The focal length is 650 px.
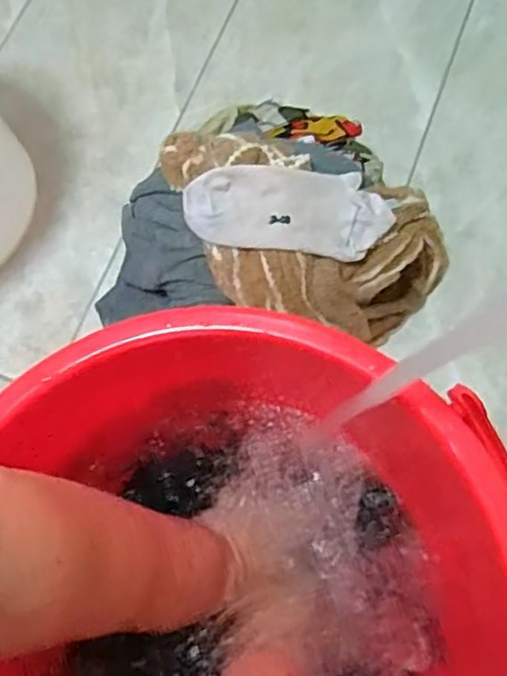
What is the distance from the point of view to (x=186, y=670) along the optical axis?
0.451 metres

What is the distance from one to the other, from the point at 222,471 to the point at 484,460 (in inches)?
8.88

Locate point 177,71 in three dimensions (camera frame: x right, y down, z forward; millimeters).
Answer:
(-101, -358, 836)

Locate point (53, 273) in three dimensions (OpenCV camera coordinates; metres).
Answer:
(-0.238, -0.079, 0.767)

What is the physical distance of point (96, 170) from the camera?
81.3 centimetres

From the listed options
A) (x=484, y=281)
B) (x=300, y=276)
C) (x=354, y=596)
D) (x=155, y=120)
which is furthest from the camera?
(x=155, y=120)

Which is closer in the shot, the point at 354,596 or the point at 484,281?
the point at 354,596

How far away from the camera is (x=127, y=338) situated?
386mm

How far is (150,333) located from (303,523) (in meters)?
0.210

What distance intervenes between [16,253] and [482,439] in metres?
0.629

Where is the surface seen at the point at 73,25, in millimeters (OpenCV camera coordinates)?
(-263, -457, 909)

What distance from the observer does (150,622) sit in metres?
0.406

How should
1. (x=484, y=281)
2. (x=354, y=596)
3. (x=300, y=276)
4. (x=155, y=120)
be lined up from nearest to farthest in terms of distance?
(x=354, y=596)
(x=300, y=276)
(x=484, y=281)
(x=155, y=120)

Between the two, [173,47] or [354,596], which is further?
[173,47]

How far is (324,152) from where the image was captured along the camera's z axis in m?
0.649

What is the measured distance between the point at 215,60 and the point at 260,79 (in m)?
0.069

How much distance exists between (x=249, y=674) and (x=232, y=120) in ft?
1.784

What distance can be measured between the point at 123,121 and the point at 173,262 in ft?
0.949

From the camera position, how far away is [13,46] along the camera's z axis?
900 mm

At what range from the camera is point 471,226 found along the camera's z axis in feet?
2.443

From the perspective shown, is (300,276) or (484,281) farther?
(484,281)

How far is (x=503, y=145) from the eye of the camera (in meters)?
0.765

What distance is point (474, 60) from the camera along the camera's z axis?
80.4cm
